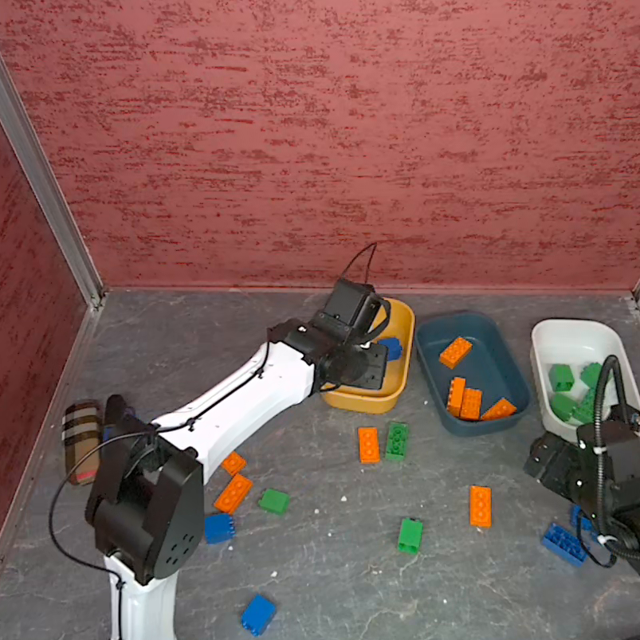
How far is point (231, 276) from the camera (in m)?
1.243
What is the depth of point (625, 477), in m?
0.633
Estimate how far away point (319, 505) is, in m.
0.935
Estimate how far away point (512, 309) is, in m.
1.217
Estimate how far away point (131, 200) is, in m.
1.095
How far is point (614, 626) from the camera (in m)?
0.825
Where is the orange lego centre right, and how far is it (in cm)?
(503, 408), 104.3 cm
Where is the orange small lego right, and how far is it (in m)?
(471, 409), 1.041 m
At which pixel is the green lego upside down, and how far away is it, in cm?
(398, 433), 100.3 cm
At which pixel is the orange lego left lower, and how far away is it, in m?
(230, 498), 0.936 m
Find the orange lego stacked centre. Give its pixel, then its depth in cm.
(455, 392), 104.7 cm
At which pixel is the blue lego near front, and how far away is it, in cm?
(258, 611), 83.3 cm
